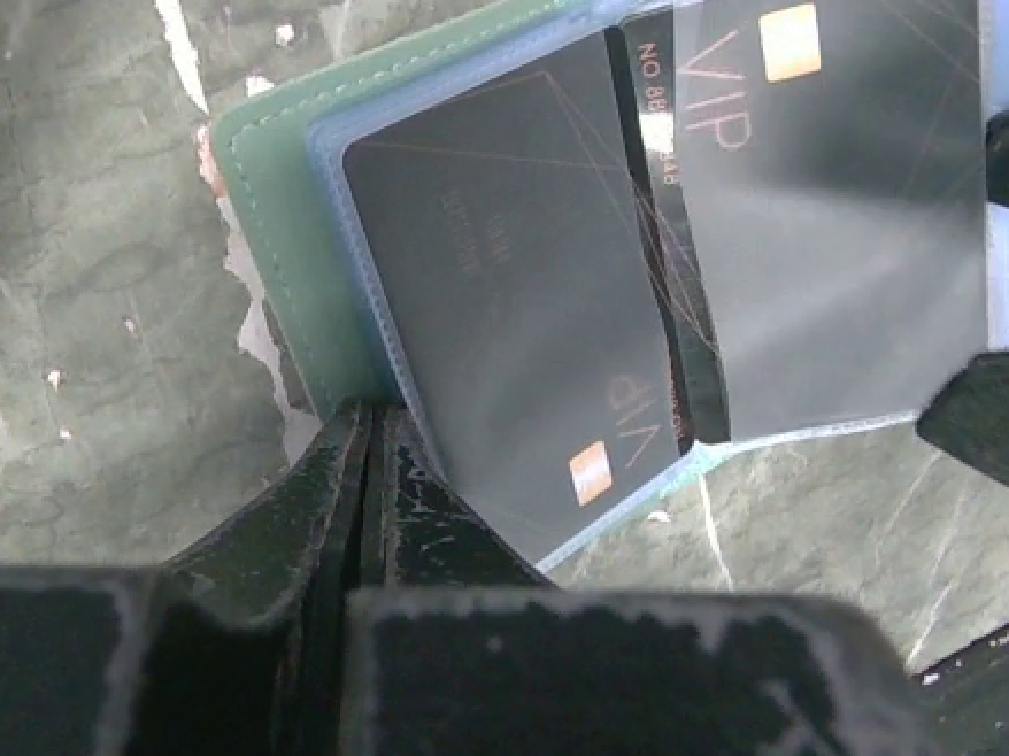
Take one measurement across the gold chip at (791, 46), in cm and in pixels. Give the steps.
Actual span ≈ 1.0 cm
Edges: (786, 11), (796, 76)
Span in pixels = √((796 − 786)² + (76 − 11)²) = 66 px
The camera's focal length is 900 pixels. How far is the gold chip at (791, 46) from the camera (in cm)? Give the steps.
Depth = focal length × actual span / span in pixels = 900 × 1.0 / 66 = 13.6 cm
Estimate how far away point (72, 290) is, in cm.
13.0
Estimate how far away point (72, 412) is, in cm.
13.6
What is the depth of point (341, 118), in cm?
13.5
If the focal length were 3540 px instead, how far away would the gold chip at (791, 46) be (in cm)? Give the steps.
Depth = focal length × actual span / span in pixels = 3540 × 1.0 / 66 = 53.6 cm
